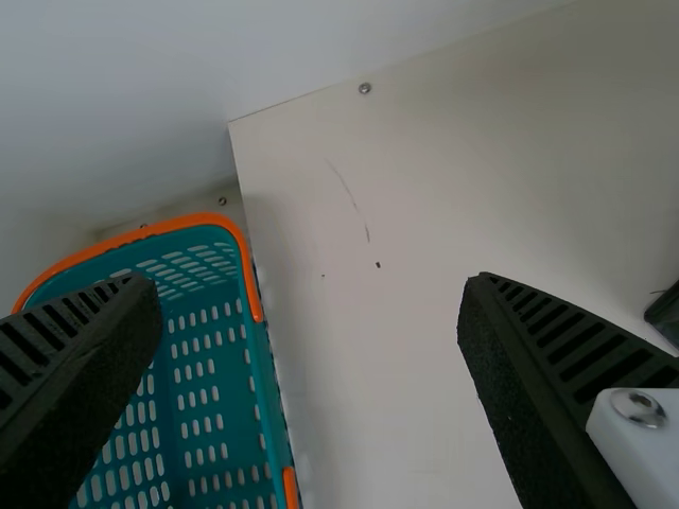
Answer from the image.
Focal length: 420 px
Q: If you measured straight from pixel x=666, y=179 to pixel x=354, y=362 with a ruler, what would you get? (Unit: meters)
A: About 0.344 m
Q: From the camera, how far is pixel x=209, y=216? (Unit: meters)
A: About 0.443 m
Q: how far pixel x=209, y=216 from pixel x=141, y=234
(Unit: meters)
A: About 0.092 m
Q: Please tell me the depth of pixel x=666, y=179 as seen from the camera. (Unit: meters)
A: About 0.388 m
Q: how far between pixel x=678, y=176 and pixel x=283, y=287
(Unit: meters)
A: About 0.399 m
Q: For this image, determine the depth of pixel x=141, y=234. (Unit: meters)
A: About 0.469 m
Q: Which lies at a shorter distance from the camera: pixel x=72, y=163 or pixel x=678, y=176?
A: Pixel x=678, y=176
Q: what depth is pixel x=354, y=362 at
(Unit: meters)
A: About 0.406 m
